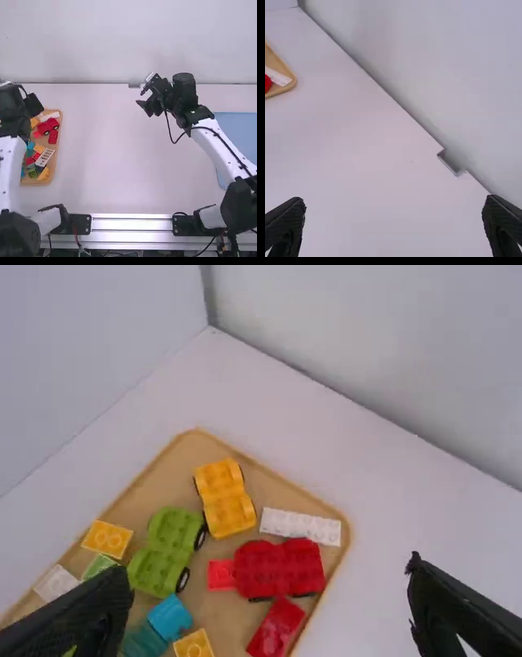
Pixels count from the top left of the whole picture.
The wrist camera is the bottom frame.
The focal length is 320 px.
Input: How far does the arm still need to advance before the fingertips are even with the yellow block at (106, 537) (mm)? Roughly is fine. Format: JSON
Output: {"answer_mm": 209}
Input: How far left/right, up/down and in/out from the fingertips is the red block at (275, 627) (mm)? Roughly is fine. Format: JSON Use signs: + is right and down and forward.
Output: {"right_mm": 8, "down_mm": 215, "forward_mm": 144}
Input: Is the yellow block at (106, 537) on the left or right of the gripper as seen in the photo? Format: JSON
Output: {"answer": "left"}
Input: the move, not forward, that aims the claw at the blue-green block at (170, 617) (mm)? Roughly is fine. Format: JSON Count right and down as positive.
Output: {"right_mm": -97, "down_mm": 199}
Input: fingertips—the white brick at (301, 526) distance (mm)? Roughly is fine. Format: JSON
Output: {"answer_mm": 292}
